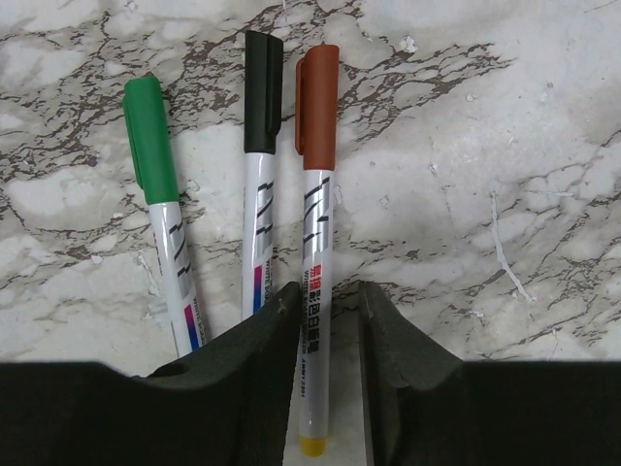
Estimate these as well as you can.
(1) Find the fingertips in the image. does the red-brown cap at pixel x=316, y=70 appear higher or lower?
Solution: In the image, the red-brown cap at pixel x=316, y=70 appears higher than the fingertips.
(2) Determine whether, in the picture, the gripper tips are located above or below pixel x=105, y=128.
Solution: In the picture, the gripper tips are below pixel x=105, y=128.
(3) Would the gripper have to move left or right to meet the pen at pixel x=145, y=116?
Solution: My answer: left.
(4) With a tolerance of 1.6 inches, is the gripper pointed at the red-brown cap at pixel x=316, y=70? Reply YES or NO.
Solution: NO
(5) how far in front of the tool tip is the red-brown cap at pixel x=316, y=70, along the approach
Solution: The red-brown cap at pixel x=316, y=70: 4.9 centimetres.
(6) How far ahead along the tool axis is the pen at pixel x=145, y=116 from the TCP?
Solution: About 4.0 centimetres.
